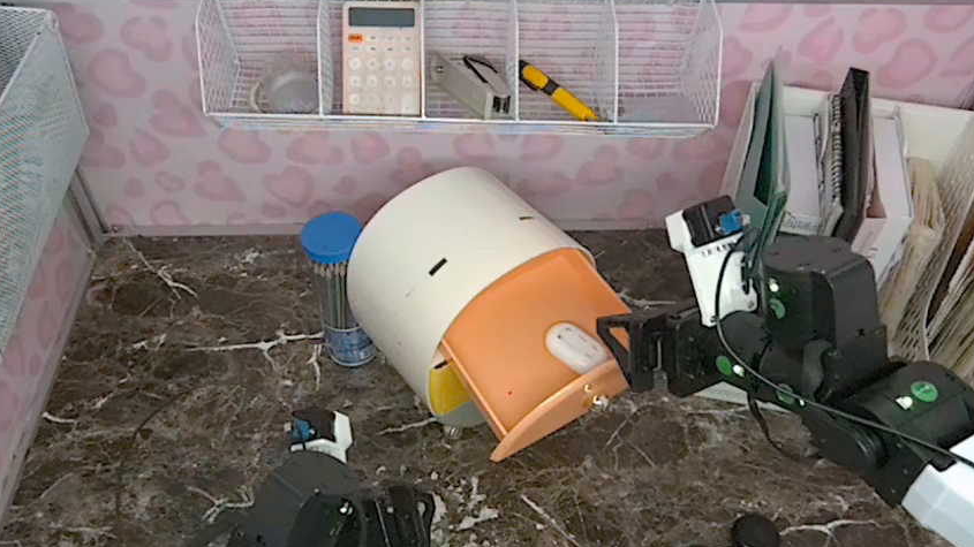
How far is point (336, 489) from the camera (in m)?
0.60
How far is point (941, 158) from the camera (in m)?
1.01
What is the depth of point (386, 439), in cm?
101.9
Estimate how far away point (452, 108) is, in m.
1.00
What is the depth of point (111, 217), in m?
1.27
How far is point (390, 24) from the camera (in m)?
0.97
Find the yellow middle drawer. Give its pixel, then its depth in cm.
(446, 390), 88.1 cm
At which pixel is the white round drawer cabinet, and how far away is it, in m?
(425, 244), 0.931 m
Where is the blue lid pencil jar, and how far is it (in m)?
(329, 237), 0.942 m
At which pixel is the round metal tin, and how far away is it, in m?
(284, 90), 0.959 m
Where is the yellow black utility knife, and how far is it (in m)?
(537, 80), 1.004 m
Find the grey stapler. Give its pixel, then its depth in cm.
(483, 99), 91.2 cm
